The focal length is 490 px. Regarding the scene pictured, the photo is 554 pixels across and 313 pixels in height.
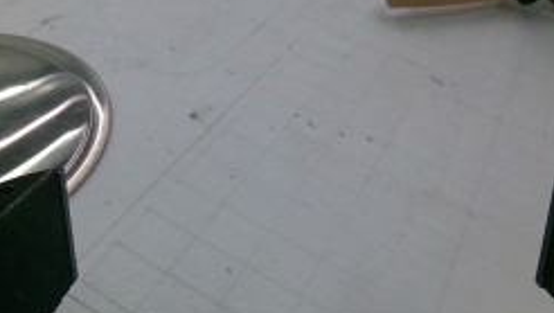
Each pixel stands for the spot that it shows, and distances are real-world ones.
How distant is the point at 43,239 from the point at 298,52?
235 millimetres

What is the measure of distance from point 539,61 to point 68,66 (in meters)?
0.291

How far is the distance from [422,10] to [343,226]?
21.2 cm

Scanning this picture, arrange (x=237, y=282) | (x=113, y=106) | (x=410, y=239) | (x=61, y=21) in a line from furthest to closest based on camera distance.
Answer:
(x=61, y=21) → (x=113, y=106) → (x=410, y=239) → (x=237, y=282)

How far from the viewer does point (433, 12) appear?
354mm

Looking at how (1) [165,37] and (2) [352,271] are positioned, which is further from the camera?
(1) [165,37]

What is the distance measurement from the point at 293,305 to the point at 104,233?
3.11 inches

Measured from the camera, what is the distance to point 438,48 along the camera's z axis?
1.052 feet

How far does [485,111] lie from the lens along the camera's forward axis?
0.921 feet

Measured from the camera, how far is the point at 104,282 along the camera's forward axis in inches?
6.93

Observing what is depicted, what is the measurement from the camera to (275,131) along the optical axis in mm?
245

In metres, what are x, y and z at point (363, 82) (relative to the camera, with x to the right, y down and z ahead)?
(0.049, -0.043, 0.284)

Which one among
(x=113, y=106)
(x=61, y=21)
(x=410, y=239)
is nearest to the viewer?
(x=410, y=239)

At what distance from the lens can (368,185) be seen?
229 millimetres

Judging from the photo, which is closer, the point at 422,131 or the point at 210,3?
the point at 422,131

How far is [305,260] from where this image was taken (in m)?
0.195

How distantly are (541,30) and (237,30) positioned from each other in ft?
0.726

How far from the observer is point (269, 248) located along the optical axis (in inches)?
7.74

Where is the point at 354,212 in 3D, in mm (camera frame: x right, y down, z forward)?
(34, 25, 216)

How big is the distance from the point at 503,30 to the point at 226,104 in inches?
8.57

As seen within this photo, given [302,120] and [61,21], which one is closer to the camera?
[302,120]

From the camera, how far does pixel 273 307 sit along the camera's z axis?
0.589 feet

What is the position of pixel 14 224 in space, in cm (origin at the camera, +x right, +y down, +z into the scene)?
(-3.9, 1.0, 7.1)
